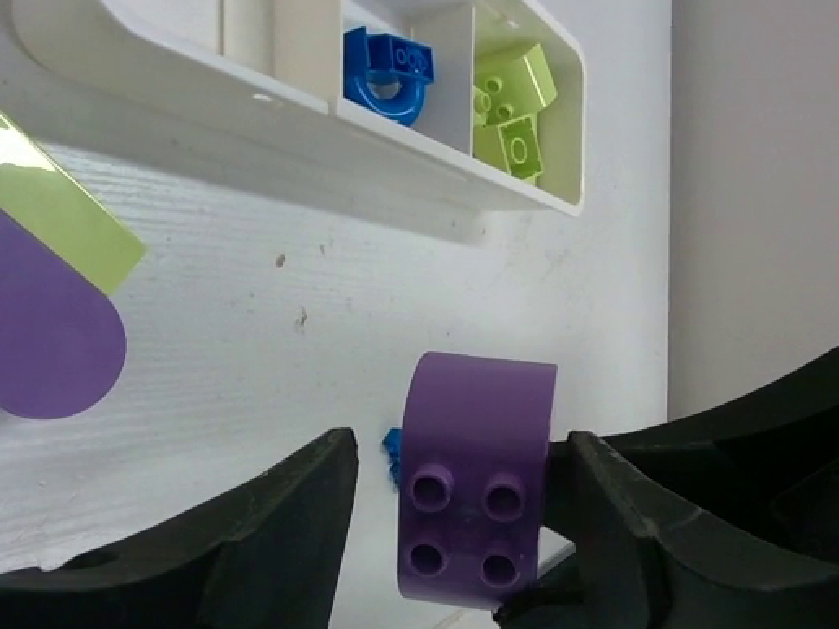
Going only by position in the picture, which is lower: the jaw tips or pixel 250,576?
pixel 250,576
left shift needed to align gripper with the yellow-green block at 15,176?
yes
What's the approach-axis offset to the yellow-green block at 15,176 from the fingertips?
5 cm
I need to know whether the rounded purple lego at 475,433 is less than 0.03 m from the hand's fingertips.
yes
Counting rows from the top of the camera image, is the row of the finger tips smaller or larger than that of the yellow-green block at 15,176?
larger
